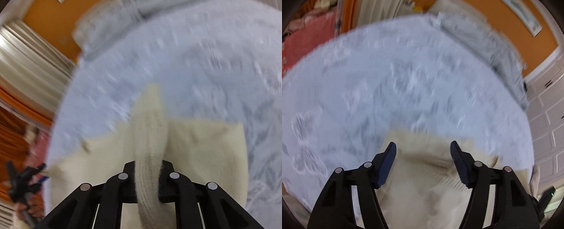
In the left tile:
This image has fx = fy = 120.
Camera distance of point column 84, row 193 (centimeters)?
Approx. 5.9 centimeters
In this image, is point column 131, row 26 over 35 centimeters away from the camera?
Yes
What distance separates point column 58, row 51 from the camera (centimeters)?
Approx. 167.4 centimeters
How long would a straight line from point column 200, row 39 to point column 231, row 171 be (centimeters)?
Approx. 33.4 centimeters
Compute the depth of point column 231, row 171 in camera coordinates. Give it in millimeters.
Approx. 105 millimeters
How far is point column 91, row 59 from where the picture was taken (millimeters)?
Approx. 919 millimeters
